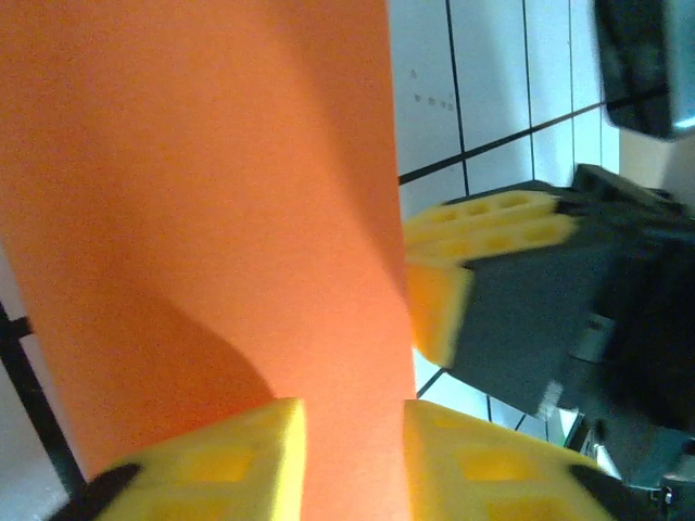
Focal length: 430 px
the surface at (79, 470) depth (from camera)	3.8 inches
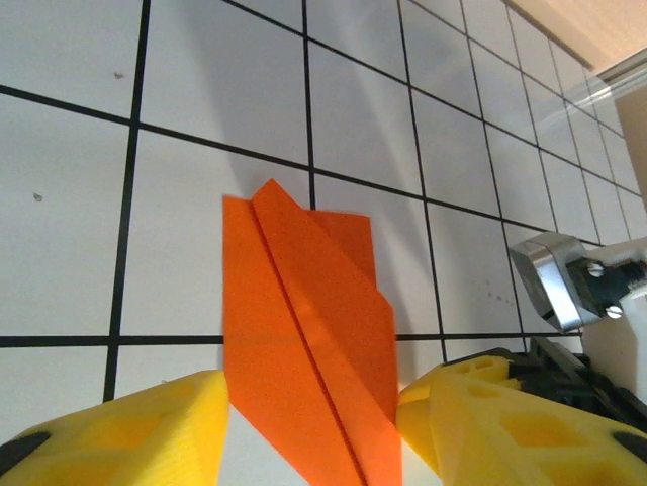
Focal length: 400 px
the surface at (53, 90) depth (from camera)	6.8 inches
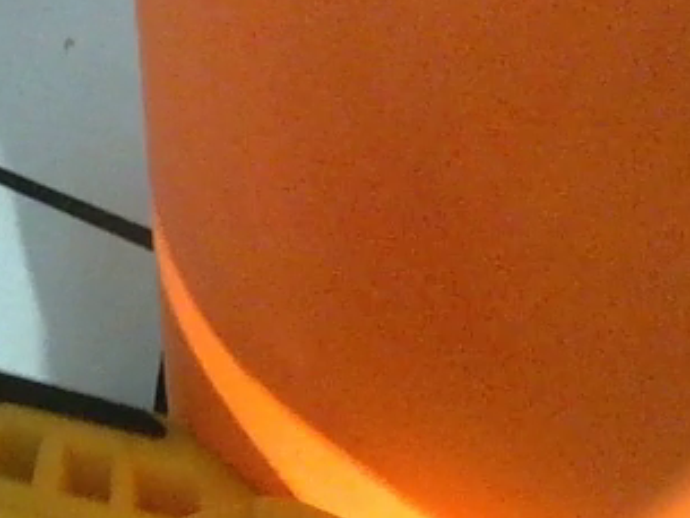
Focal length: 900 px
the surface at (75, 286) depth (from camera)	6.8 inches
